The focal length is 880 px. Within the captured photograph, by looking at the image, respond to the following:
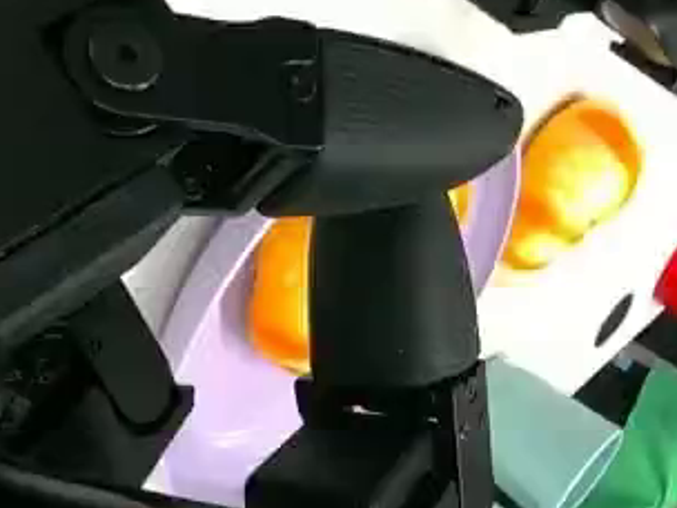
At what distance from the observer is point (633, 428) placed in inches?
45.81

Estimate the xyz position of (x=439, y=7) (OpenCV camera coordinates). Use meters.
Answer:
(0.036, -0.086, 0.320)

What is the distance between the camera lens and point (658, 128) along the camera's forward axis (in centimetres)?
57.8

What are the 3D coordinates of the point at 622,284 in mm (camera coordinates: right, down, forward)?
(236, 25, 721)

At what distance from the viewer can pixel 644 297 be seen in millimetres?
811

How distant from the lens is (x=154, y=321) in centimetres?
28.4

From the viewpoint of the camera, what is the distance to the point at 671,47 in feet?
0.89

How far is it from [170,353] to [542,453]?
319 mm

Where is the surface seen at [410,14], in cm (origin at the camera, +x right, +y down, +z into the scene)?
(2.5, -8.1, 31.0)

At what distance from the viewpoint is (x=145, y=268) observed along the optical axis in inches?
10.62

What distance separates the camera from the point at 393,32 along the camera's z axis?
310 millimetres

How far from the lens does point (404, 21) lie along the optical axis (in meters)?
0.31

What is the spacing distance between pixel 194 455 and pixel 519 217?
0.20 metres

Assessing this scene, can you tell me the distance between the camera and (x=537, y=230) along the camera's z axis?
0.43m

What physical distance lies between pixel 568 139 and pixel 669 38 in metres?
0.16
